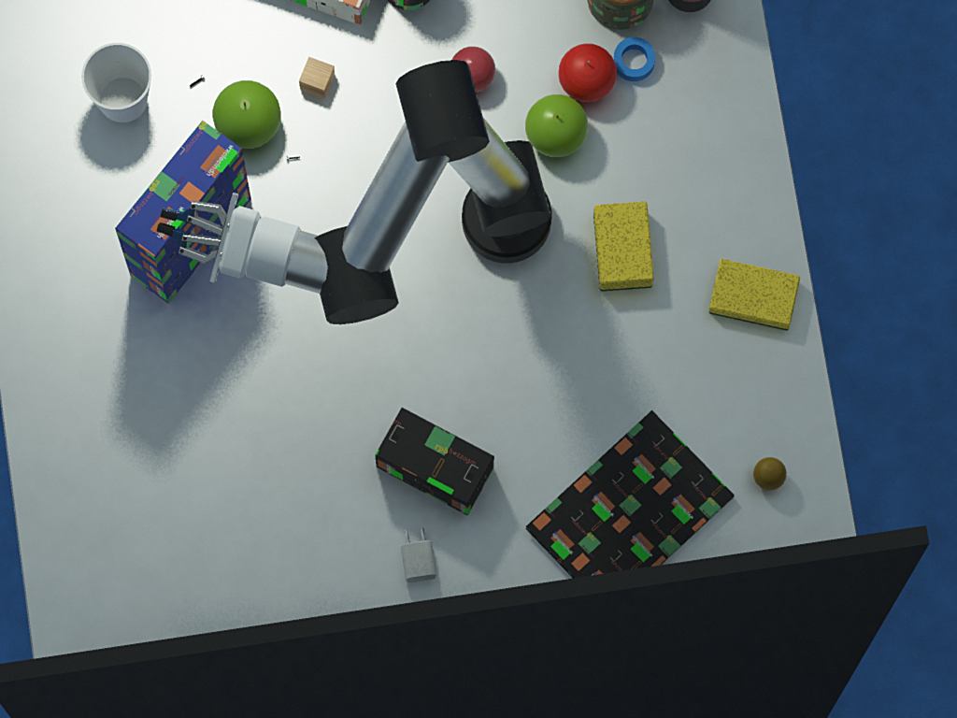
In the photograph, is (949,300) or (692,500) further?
(949,300)

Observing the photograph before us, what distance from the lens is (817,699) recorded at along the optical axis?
5.257m

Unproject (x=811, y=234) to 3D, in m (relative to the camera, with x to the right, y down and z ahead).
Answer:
(0.488, -0.183, 5.817)

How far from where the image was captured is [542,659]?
4591 mm

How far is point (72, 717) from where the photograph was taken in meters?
4.485

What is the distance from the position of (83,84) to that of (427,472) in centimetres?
62.9

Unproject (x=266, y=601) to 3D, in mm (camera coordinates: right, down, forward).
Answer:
(-252, 289, 4725)

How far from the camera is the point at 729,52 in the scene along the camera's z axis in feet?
16.038

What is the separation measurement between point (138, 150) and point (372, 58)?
30.9cm

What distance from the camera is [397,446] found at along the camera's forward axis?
469.7 cm

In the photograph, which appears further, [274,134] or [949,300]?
[949,300]

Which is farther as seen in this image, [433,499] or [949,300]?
[949,300]

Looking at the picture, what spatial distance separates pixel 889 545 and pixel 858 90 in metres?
1.745

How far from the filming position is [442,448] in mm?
4697

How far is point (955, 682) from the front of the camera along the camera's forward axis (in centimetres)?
566.0

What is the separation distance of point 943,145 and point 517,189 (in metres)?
1.389

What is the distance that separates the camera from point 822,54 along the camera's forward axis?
19.298ft
